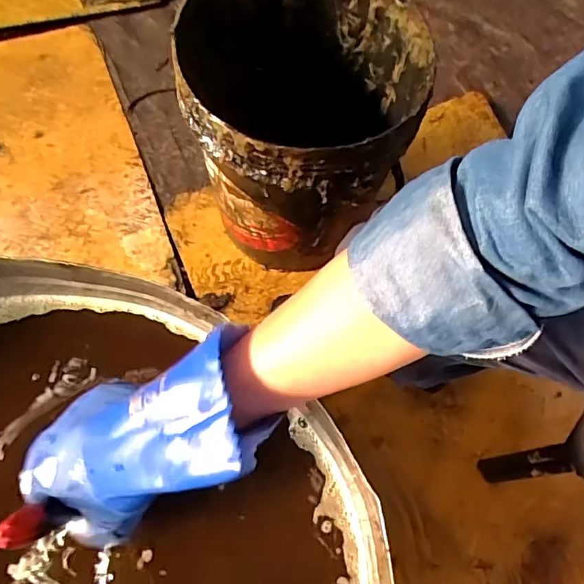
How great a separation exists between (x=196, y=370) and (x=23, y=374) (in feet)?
0.78

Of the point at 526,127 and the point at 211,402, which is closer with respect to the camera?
the point at 526,127

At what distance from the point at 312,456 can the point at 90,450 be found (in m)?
0.19

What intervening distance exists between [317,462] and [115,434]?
18.6 cm

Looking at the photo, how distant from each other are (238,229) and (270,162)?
8.77 inches

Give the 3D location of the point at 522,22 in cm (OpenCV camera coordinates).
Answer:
(47.6, -55.5, 99.8)

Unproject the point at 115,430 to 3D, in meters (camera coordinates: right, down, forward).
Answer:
(-0.108, 0.086, 0.324)

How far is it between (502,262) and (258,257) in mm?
570

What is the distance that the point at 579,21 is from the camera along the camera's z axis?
105.4 centimetres

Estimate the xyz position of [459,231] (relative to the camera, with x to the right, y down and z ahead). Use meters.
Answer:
(0.088, -0.031, 0.258)

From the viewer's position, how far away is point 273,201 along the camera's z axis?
0.62 m

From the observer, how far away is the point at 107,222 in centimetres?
84.3

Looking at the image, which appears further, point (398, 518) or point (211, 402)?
point (398, 518)

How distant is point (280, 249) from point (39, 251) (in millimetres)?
384

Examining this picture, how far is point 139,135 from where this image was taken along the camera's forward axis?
900 mm

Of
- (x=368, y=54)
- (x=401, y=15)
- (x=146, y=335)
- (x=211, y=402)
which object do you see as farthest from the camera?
(x=368, y=54)

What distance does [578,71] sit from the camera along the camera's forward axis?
0.728 feet

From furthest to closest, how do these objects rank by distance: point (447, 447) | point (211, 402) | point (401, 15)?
point (447, 447)
point (401, 15)
point (211, 402)

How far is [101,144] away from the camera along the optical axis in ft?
2.93

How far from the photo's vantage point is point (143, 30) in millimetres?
947

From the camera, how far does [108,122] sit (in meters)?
0.91

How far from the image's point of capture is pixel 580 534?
2.280 feet
